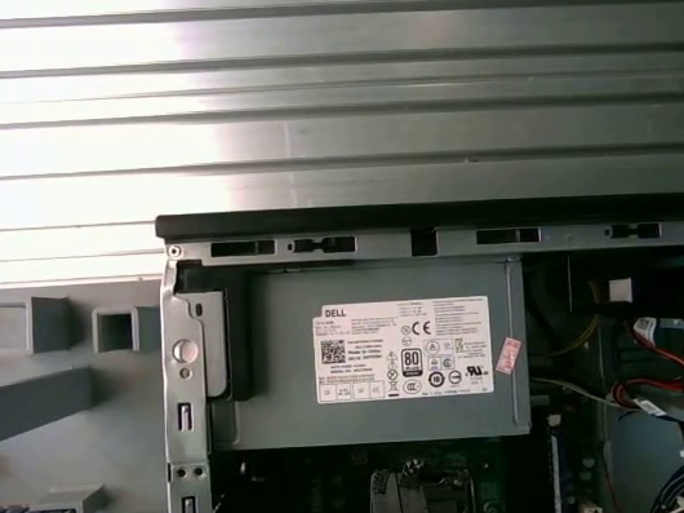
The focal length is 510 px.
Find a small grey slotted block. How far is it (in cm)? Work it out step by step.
Position in the image: (47, 313)
Opposite edges: (24, 299), (28, 354)
Span in pixels = sqrt((28 - 24)^2 + (354 - 299)^2) = 55 px
Real span: about 3.6 cm
Distance = focal length * real span / span in pixels = 510 * 3.6 / 55 = 33.4 cm
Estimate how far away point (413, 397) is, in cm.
22.3
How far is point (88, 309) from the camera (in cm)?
37.3
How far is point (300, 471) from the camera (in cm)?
35.8
